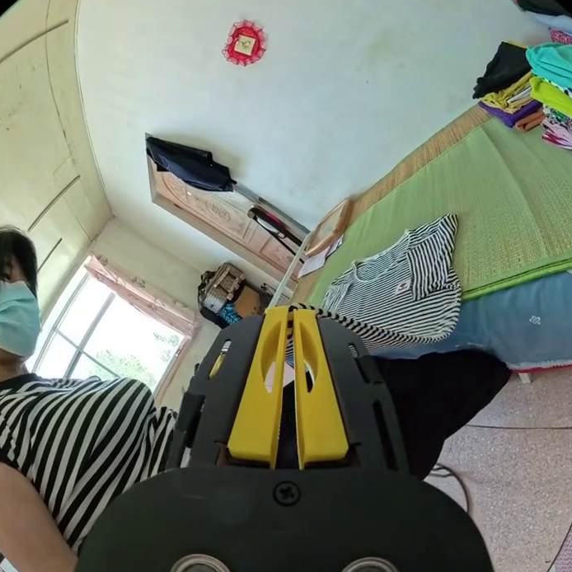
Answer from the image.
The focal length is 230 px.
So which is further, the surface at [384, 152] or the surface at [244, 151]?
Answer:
The surface at [244, 151].
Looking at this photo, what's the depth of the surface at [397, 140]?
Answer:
About 1.18 metres from the camera.
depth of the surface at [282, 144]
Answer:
Around 1.54 metres.
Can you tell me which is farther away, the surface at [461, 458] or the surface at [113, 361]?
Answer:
The surface at [113, 361], it's more distant.
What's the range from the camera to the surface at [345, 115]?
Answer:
The depth is 1.20 metres.
